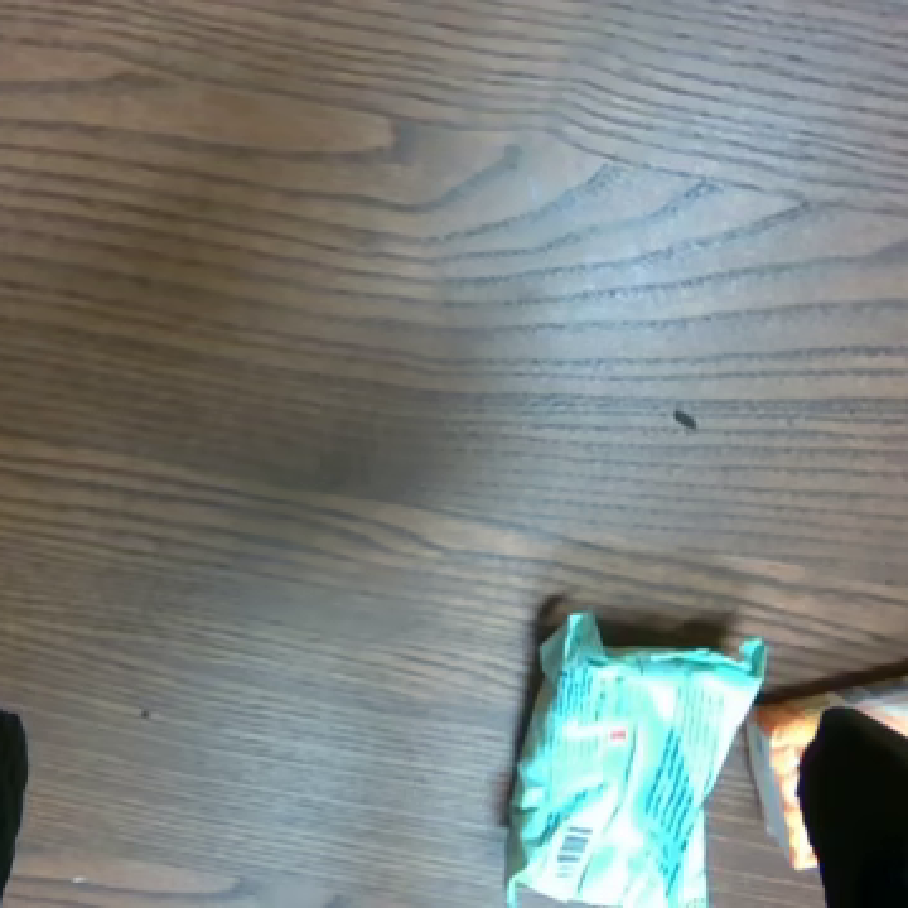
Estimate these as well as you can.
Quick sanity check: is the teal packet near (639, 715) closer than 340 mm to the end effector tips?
yes
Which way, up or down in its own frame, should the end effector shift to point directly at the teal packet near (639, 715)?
down
